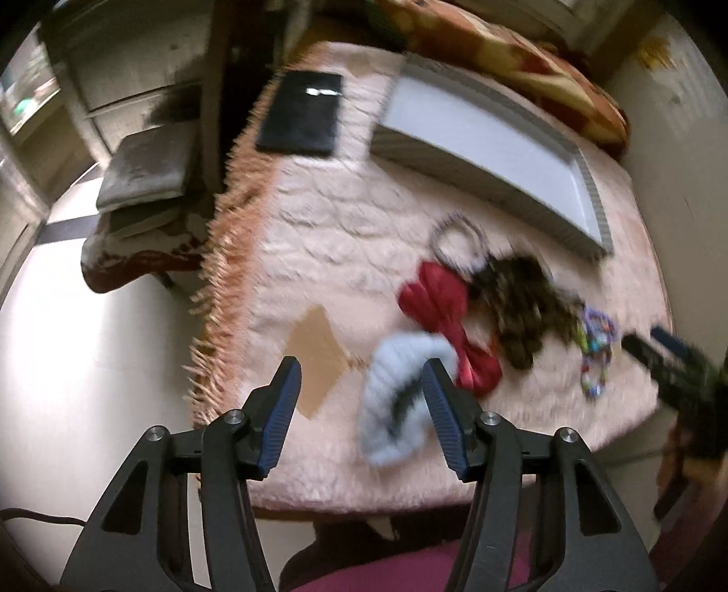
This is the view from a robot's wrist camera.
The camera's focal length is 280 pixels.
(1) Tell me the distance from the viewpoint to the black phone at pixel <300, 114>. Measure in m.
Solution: about 0.232 meters
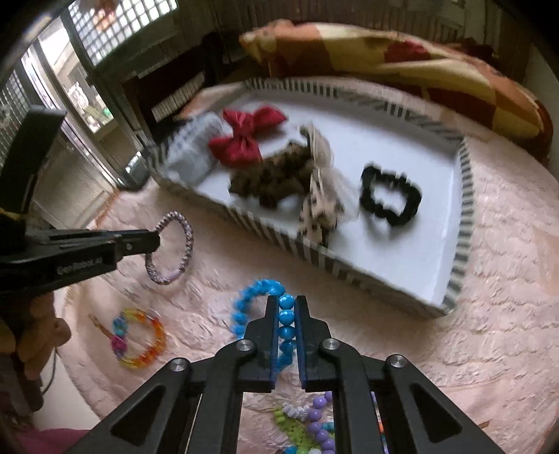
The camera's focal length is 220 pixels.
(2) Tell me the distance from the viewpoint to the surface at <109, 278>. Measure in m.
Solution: about 0.188 meters
